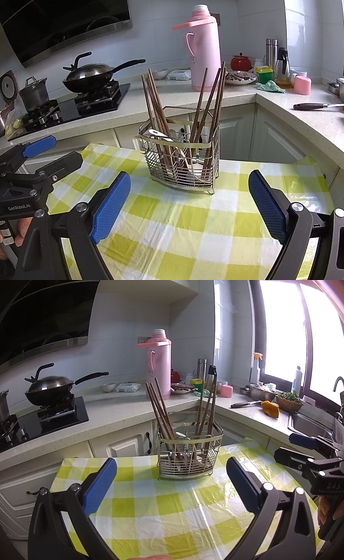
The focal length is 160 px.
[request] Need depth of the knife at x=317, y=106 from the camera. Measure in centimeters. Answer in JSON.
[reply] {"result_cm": 37.8}
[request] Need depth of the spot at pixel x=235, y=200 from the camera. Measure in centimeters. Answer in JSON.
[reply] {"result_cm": 32.6}
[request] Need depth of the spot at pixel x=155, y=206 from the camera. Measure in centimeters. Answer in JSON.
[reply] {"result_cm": 35.0}
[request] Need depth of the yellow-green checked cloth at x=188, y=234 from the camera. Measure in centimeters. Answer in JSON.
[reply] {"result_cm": 27.9}
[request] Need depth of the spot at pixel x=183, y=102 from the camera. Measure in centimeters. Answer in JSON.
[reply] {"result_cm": 58.9}
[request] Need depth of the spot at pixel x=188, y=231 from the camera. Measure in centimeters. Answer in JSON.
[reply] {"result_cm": 28.6}
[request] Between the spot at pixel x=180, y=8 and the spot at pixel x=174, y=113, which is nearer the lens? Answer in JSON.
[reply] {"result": "spot at pixel x=174, y=113"}
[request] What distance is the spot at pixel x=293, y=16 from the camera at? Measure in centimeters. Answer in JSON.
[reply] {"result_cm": 46.1}
